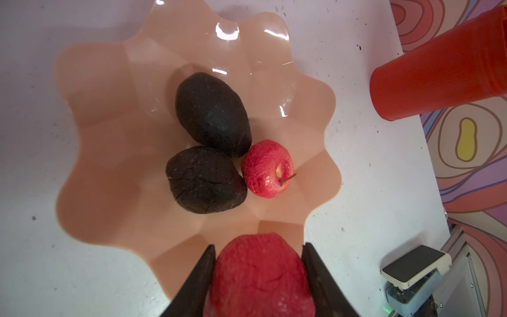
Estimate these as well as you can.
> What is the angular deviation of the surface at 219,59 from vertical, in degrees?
~46°
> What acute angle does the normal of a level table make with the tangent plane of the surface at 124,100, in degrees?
~39°
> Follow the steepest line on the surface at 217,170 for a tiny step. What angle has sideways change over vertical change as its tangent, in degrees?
~62°
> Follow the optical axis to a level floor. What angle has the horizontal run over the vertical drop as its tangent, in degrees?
~23°
